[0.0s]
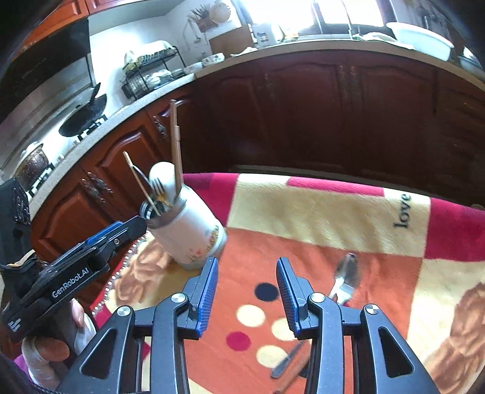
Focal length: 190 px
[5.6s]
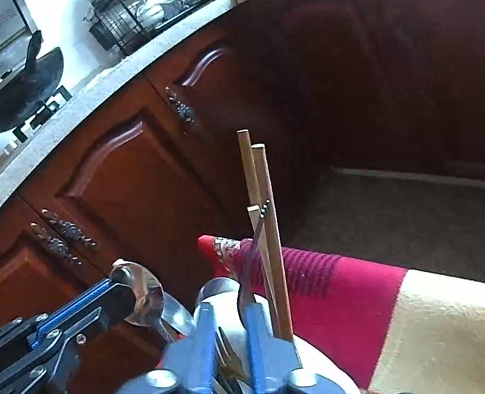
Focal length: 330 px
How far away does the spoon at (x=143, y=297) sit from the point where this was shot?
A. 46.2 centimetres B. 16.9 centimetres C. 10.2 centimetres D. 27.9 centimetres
B. 16.9 centimetres
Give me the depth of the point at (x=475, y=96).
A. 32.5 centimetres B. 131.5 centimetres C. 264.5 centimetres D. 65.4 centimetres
D. 65.4 centimetres
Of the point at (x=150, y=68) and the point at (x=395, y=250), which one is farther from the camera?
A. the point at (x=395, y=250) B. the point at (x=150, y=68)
A. the point at (x=395, y=250)
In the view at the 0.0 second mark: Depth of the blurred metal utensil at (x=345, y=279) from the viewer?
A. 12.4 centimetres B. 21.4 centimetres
B. 21.4 centimetres
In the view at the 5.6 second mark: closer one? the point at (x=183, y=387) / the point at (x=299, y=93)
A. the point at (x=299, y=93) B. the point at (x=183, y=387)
B. the point at (x=183, y=387)
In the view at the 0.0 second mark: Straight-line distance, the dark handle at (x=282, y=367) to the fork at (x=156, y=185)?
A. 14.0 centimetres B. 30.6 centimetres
B. 30.6 centimetres
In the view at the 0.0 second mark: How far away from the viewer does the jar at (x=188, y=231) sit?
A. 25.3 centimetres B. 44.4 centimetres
A. 25.3 centimetres
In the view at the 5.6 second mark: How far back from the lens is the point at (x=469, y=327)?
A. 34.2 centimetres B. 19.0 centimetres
B. 19.0 centimetres
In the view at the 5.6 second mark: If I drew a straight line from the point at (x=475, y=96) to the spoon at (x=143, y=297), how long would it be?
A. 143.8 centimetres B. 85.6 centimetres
B. 85.6 centimetres
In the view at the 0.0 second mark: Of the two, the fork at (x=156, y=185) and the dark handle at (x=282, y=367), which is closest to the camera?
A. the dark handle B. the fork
A. the dark handle
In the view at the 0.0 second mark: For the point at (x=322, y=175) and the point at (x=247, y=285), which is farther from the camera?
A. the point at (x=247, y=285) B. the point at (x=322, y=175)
B. the point at (x=322, y=175)
